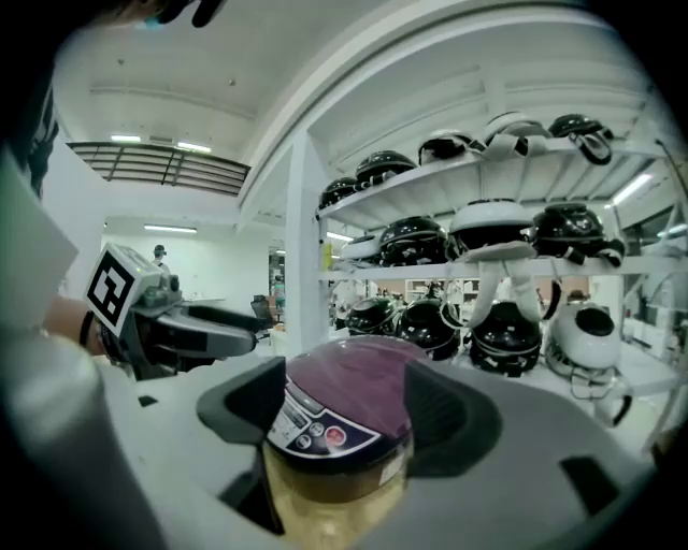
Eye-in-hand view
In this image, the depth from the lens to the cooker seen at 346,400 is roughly nineteen centimetres.
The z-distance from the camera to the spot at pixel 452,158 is forty-eight centimetres.
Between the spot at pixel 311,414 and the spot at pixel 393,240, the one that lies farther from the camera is the spot at pixel 393,240.
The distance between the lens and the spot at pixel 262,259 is four hundred thirteen centimetres.
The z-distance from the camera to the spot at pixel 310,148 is one hundred eight centimetres.
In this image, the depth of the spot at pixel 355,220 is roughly one hundred nineteen centimetres.
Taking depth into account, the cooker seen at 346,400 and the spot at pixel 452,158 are eighty centimetres apart.
